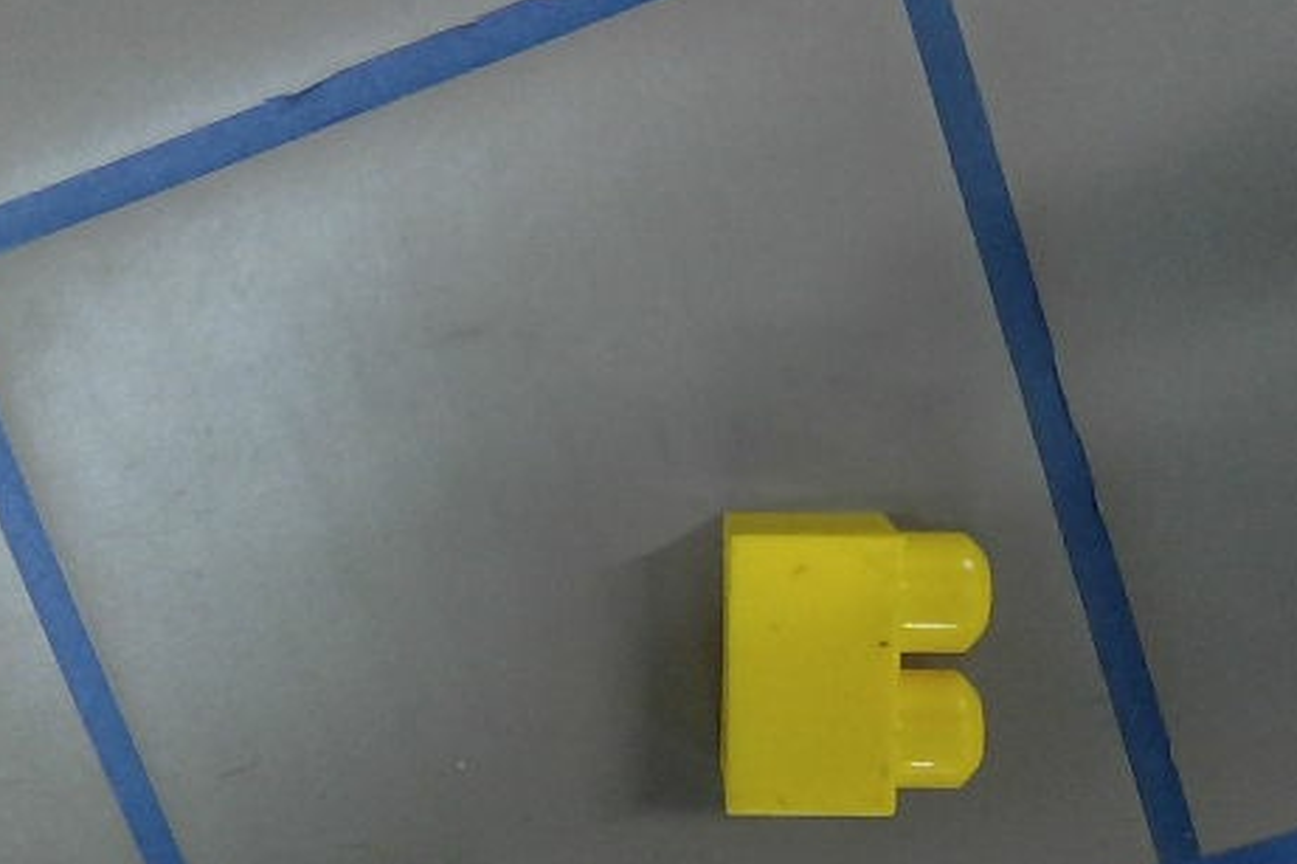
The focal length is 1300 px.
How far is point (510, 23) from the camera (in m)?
0.289
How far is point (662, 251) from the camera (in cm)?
29.6
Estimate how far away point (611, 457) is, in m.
0.306
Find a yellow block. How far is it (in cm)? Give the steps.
Pixel: (831, 598)
Edges: (858, 513), (858, 814)
Apparent size = 814 - 513 = 301 px
Actual size: about 6.6 cm
Distance from the camera = focal length * actual size / apparent size = 1300 * 6.6 / 301 = 28.5 cm
